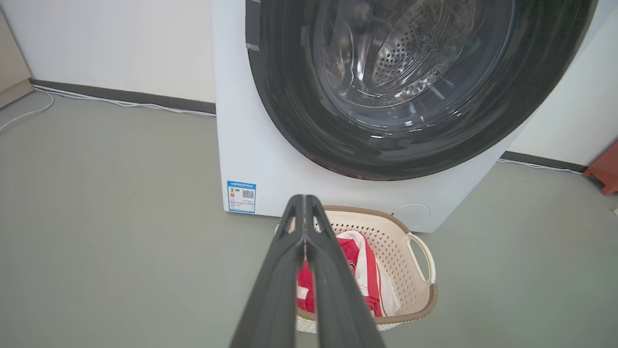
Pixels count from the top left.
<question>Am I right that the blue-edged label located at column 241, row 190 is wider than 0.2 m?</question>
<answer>no</answer>
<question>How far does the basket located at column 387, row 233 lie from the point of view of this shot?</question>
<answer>about 57.4 cm</answer>
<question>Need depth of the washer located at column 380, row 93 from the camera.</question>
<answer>about 45.2 cm</answer>
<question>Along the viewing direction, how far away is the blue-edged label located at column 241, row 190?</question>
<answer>about 60.9 cm</answer>
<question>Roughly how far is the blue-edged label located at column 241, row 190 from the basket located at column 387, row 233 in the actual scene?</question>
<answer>about 37.8 cm</answer>
